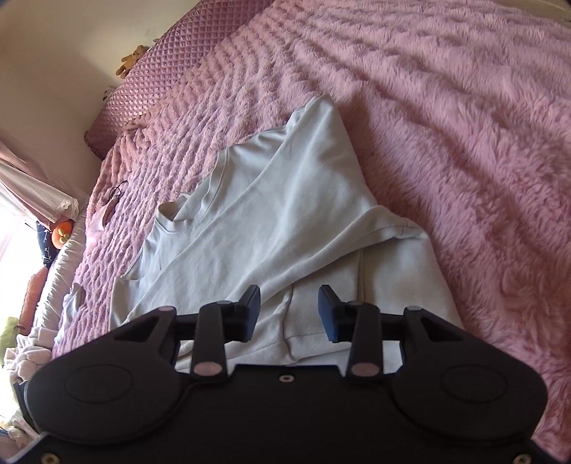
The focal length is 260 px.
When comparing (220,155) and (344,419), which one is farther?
(220,155)

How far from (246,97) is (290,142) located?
1.350 feet

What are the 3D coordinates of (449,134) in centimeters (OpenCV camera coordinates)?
(13.0, -7.8, 17.2)

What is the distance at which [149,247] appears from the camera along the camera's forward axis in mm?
452

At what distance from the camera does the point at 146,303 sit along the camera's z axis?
0.33m

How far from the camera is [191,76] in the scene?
137.5 centimetres

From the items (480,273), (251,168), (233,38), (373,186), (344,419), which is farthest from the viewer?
(233,38)

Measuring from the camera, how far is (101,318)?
1.583ft

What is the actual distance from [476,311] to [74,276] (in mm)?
1580

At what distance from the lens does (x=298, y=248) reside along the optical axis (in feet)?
0.66

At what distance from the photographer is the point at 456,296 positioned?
12.6 centimetres

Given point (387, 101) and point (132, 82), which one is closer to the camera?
point (387, 101)

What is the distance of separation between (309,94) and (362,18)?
0.35m

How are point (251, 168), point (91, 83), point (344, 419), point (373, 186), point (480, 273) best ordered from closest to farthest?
point (344, 419) → point (480, 273) → point (373, 186) → point (251, 168) → point (91, 83)

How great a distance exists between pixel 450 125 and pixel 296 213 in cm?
15.1

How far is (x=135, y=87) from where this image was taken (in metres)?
1.49

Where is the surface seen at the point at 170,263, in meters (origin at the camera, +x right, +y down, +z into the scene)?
(-0.157, 0.044, 0.332)

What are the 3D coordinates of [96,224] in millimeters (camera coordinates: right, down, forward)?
(-964, -34, 1092)

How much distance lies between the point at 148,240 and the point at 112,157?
4.604 feet

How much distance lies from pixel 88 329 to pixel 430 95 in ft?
2.74

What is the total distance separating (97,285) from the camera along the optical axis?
0.67 metres

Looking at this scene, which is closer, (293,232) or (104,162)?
(293,232)

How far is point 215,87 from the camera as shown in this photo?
3.537 feet
